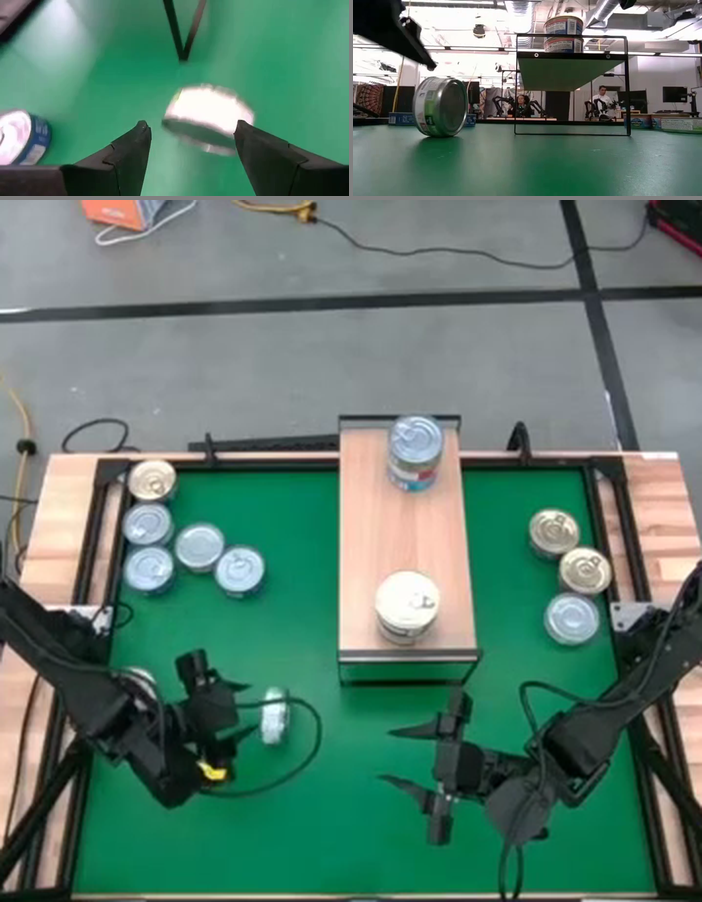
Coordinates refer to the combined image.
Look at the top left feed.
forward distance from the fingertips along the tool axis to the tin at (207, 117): 2.8cm
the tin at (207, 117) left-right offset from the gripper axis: right: 1.4cm
